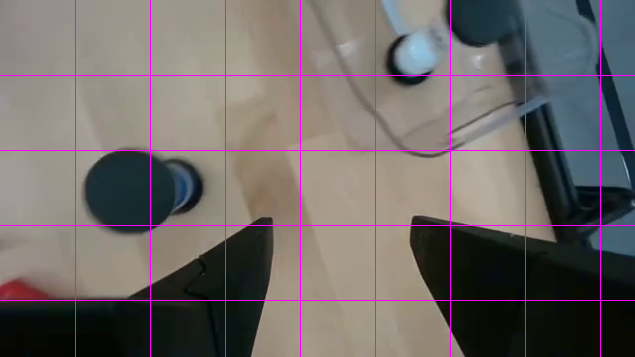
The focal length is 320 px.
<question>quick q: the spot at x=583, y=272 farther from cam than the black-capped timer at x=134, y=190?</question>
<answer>No.</answer>
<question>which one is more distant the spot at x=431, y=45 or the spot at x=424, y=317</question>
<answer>spot at x=424, y=317</answer>
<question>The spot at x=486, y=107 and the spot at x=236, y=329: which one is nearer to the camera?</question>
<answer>spot at x=236, y=329</answer>
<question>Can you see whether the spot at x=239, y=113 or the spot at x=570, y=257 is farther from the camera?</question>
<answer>spot at x=239, y=113</answer>
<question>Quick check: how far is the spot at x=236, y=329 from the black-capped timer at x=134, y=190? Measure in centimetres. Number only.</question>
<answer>13.1</answer>
